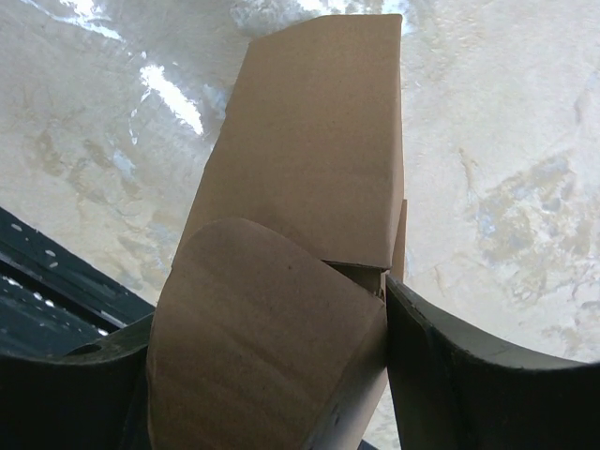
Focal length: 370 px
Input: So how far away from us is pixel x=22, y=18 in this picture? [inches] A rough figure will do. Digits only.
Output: 7
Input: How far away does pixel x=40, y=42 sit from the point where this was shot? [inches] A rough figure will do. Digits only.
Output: 7
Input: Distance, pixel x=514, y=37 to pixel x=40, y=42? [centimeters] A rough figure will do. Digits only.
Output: 25
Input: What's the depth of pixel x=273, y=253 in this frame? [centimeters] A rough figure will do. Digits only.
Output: 8
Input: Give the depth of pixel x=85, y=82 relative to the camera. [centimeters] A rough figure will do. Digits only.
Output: 19
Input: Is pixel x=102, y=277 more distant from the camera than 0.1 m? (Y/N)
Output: Y
